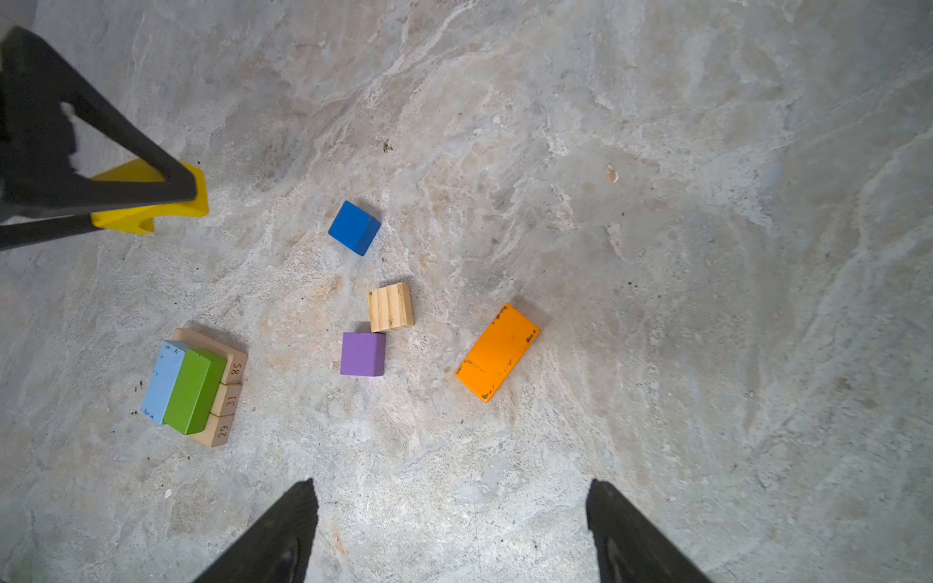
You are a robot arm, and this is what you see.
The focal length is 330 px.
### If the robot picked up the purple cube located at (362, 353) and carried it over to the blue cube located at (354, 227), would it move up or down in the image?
Up.

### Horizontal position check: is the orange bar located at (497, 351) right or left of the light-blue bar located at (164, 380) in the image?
Right.

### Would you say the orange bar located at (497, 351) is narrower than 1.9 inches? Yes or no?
Yes.

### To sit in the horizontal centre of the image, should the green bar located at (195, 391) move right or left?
Right.

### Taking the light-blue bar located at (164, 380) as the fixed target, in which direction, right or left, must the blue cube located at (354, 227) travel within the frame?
Left.

